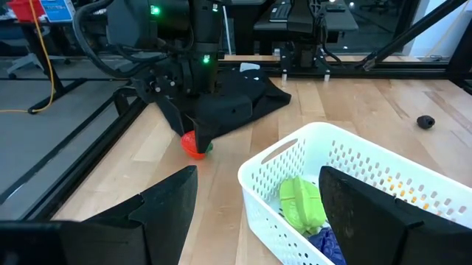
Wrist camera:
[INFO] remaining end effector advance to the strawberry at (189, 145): 0.239m
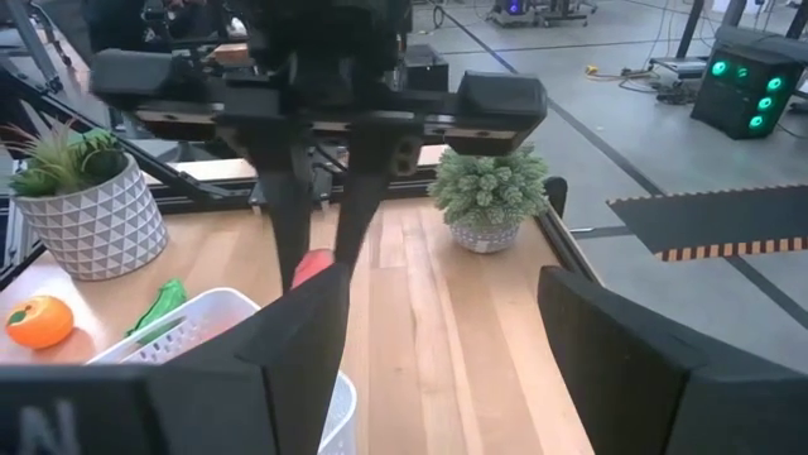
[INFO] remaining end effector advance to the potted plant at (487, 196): 0.354m
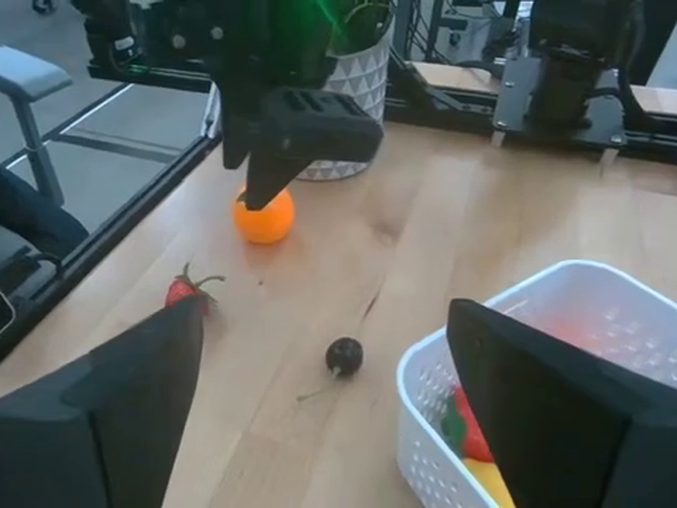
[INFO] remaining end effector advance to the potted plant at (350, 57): 0.326m
